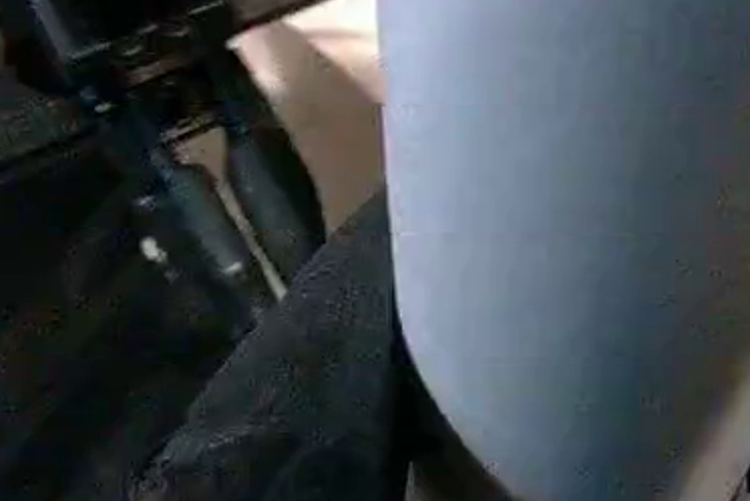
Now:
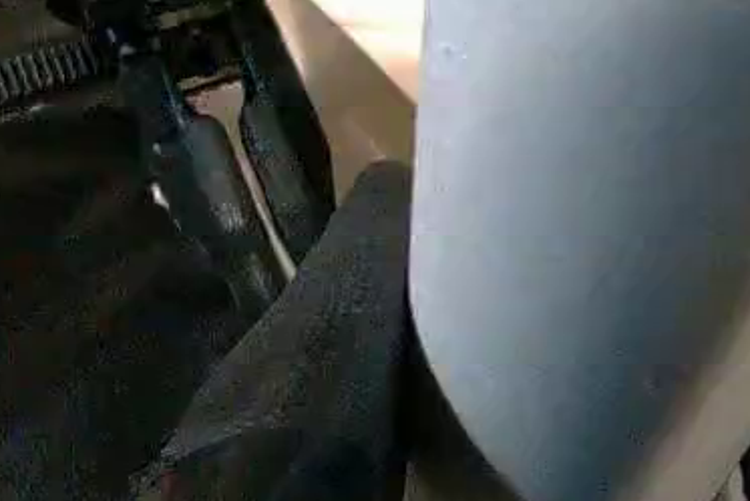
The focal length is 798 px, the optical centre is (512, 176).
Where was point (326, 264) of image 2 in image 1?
on the gripper
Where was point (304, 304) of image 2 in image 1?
on the gripper
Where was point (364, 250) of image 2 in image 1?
on the gripper
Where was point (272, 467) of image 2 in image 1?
on the gripper
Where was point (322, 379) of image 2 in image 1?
on the gripper
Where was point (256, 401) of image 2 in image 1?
on the gripper
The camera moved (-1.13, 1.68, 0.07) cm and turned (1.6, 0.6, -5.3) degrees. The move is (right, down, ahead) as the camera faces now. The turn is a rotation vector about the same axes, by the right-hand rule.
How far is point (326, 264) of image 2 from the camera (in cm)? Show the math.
Match in image 1: it moves with the camera, so can't triangulate
Estimated depth ≈ 8.5 cm
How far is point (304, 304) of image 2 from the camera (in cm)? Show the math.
Match in image 1: it moves with the camera, so can't triangulate
Estimated depth ≈ 8.0 cm
